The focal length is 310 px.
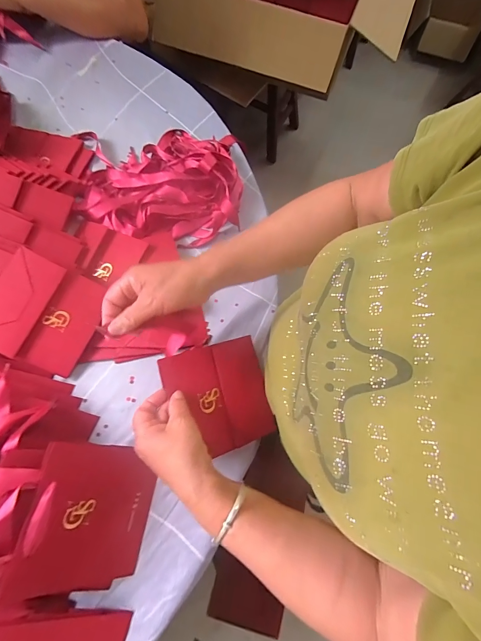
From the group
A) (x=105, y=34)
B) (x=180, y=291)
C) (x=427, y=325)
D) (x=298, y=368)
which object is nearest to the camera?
(x=427, y=325)

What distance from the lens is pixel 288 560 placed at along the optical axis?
0.965ft

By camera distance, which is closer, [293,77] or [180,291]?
[180,291]

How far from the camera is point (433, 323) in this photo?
18.9 cm

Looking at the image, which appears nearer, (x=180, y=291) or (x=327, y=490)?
(x=327, y=490)

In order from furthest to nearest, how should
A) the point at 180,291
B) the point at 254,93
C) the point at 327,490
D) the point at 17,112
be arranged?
1. the point at 254,93
2. the point at 17,112
3. the point at 180,291
4. the point at 327,490

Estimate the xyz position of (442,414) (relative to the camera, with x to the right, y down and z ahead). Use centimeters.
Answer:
(11.7, 5.4, 18.0)

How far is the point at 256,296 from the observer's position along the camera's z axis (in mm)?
508

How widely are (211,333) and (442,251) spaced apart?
359 millimetres

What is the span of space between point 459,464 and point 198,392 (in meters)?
0.30

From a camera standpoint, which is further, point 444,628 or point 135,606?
point 135,606

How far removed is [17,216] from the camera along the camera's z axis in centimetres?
47.8

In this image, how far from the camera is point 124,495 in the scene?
42.2cm

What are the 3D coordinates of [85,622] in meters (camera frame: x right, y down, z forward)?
(-0.171, 0.334, 0.390)

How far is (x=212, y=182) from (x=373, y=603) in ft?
1.85

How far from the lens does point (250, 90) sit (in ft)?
3.55

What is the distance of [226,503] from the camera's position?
0.32m

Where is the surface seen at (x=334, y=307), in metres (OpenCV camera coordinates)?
(0.075, -0.011, 0.242)

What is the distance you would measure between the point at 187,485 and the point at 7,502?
7.42 inches

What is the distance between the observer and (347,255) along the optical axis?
24.3cm

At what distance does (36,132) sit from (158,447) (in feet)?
2.14

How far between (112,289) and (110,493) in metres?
0.25

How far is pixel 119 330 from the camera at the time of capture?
0.34 meters
